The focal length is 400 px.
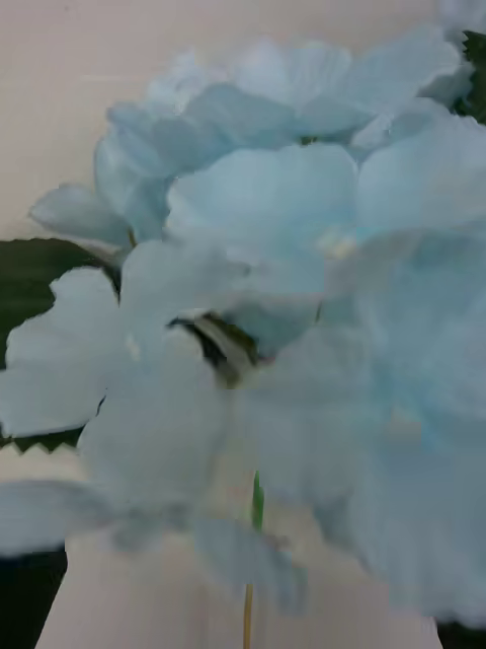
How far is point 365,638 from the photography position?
0.607 feet

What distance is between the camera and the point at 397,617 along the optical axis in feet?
0.611

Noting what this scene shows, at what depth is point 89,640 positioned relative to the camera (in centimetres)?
16.7

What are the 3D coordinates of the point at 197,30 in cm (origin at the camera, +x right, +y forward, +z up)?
(-1.7, 15.1, 11.3)

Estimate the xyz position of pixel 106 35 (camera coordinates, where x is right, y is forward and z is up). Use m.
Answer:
(-0.050, 0.147, 0.108)

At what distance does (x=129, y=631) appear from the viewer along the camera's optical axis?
169 mm

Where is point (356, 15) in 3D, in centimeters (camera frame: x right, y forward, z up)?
(4.7, 15.9, 12.5)

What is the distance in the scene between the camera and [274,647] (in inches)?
7.05

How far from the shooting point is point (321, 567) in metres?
0.179

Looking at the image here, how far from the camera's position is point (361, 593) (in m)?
0.183

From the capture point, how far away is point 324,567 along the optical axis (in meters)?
0.179

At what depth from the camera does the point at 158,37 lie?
150 mm

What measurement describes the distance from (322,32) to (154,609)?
9.88 inches

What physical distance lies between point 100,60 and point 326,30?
0.294ft
